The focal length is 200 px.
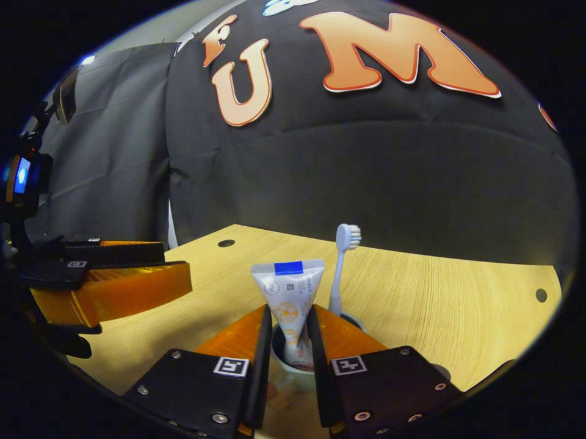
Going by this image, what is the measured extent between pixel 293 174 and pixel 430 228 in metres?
0.329

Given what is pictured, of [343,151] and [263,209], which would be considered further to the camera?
[263,209]

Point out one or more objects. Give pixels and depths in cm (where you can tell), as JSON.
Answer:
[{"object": "cup", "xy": [284, 360]}, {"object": "desk", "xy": [443, 311]}, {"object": "toothpaste", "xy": [289, 292], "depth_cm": 12.0}, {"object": "toothbrush", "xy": [344, 239]}]

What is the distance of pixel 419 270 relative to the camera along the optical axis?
0.301 meters

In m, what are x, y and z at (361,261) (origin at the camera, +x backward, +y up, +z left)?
(-0.371, -0.095, -0.139)

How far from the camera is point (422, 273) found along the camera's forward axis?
28.9cm

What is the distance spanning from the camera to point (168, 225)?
0.719 m

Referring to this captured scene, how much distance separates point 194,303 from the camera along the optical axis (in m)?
0.283

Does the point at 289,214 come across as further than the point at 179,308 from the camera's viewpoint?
Yes

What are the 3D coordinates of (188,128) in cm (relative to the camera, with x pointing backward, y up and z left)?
(-58.5, 39.0, 38.3)

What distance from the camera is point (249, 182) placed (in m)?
0.560

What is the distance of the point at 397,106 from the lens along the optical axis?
0.249m

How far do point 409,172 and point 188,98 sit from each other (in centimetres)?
78.0

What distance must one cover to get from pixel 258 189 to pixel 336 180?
24.5 centimetres

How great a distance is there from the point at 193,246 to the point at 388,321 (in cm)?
56.4

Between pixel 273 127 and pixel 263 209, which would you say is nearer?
pixel 273 127

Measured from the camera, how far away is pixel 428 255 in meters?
0.335

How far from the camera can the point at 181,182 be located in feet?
2.165
